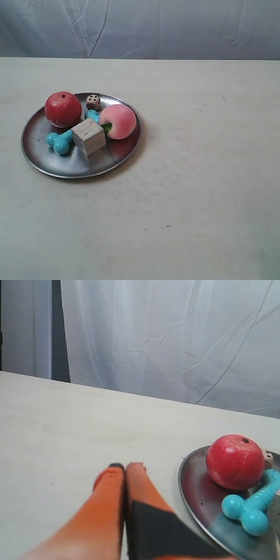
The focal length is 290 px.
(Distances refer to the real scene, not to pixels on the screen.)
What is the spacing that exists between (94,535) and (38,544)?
29.1 cm

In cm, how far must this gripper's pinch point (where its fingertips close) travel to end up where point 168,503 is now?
30.2

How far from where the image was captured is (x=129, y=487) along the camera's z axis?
0.315ft

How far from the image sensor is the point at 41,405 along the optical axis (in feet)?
1.970

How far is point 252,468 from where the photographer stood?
422 mm

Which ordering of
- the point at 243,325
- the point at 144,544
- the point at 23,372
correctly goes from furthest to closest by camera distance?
the point at 23,372
the point at 243,325
the point at 144,544

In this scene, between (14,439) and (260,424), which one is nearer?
(14,439)

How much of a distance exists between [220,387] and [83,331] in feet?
1.458

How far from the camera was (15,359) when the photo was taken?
39.28 inches

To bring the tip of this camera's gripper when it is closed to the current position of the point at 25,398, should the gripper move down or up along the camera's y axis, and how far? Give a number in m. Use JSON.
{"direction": "up", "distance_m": 0.073}

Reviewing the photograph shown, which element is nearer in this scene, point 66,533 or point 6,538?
point 66,533

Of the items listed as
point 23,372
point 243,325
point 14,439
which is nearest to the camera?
point 14,439

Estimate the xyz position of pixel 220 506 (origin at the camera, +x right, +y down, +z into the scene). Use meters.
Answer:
(0.111, 0.120, 0.417)

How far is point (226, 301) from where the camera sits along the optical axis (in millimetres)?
757

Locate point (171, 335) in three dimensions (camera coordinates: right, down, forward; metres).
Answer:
(0.089, -0.237, 0.804)

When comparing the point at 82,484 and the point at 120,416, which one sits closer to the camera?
the point at 82,484

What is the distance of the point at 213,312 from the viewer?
771mm

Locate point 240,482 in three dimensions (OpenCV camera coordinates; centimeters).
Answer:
(14.3, 9.0, 42.9)

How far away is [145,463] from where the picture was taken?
0.479m

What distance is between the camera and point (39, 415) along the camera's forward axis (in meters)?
0.560

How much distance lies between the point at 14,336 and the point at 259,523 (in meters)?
0.917

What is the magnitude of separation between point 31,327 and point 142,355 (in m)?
0.401

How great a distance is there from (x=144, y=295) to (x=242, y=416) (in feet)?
1.317

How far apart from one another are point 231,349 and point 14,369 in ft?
2.413

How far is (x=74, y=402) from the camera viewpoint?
63.3 cm

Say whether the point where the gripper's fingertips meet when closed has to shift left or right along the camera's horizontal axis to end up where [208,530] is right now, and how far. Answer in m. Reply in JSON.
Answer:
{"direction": "right", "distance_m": 0.089}

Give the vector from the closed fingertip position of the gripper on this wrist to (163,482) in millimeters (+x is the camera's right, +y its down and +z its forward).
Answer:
(41, 68, 324)
